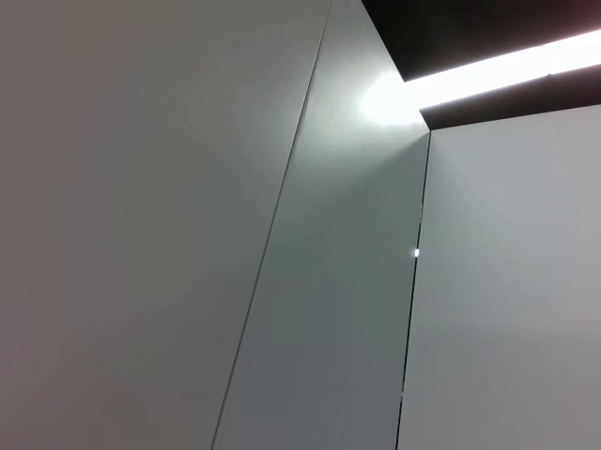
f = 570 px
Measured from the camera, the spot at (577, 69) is 2.899 metres away.
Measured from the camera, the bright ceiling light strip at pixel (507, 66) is 2.904 metres away.
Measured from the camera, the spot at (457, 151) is 1.140 metres away.
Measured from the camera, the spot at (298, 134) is 0.712 metres away.
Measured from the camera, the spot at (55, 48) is 0.421 metres away.
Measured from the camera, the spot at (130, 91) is 0.478 metres away.
